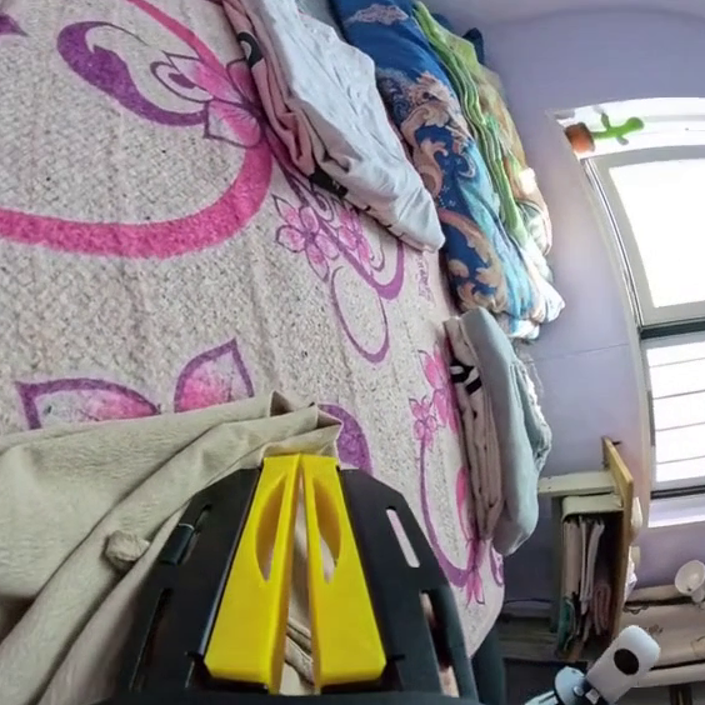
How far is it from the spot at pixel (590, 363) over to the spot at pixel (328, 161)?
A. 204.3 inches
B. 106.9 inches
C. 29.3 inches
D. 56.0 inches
D
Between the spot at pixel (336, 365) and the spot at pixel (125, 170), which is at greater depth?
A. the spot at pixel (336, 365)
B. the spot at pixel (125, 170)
A
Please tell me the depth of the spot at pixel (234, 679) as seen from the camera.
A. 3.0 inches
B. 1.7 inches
B
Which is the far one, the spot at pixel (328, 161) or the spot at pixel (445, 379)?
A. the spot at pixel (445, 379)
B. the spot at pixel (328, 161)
A
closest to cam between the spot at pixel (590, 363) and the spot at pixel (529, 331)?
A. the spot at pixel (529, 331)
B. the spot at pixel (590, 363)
A
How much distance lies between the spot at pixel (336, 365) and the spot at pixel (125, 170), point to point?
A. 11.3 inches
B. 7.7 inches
B
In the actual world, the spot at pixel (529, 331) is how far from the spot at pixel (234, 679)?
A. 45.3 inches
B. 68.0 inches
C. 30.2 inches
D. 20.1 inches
A
